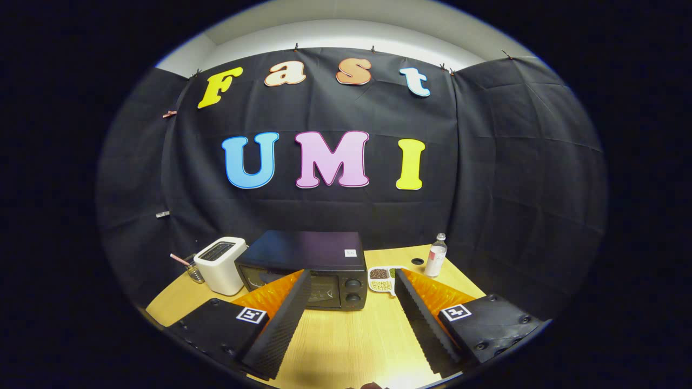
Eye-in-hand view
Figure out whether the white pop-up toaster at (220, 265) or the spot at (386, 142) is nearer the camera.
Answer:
The white pop-up toaster at (220, 265)
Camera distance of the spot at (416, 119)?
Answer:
0.911 m
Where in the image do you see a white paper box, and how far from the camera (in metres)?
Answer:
I don't see a white paper box.
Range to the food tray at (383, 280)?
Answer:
0.535 m
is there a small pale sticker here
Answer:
Yes
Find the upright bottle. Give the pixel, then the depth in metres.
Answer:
(436, 255), 0.519 m
